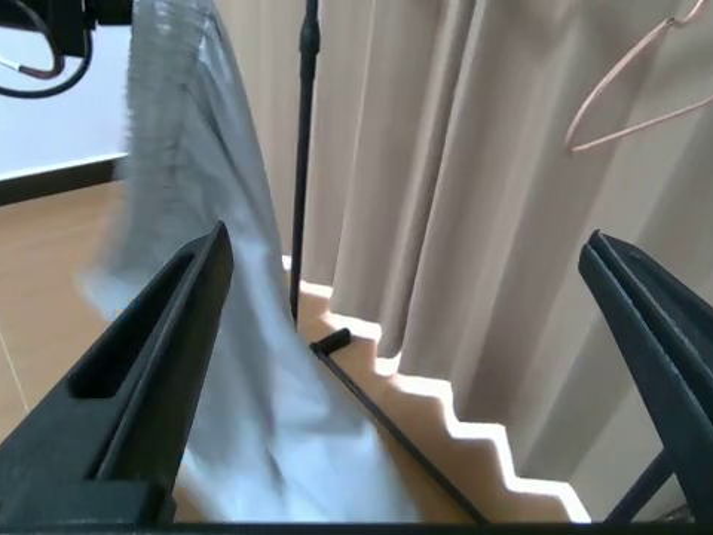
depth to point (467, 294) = 39.2 inches.
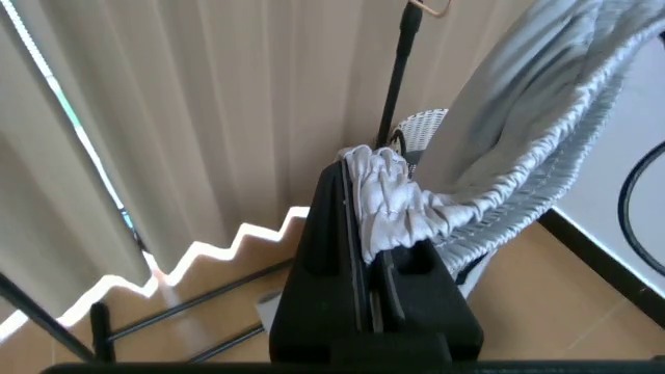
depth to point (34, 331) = 35.6 inches.
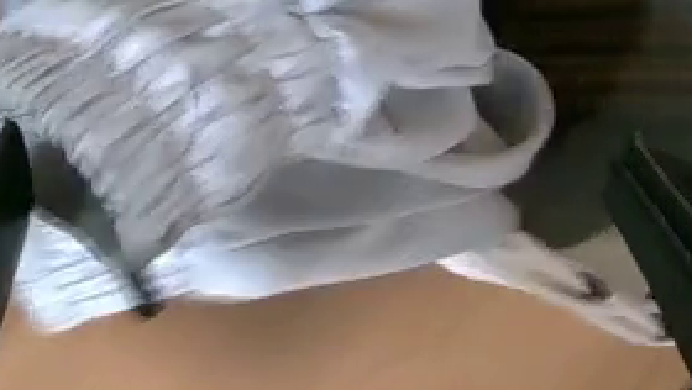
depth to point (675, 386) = 34.3 inches.
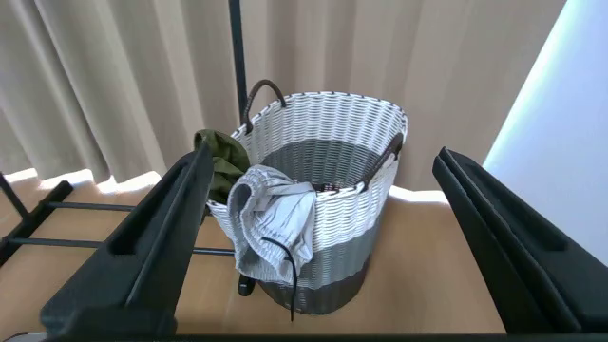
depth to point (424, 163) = 42.7 inches.
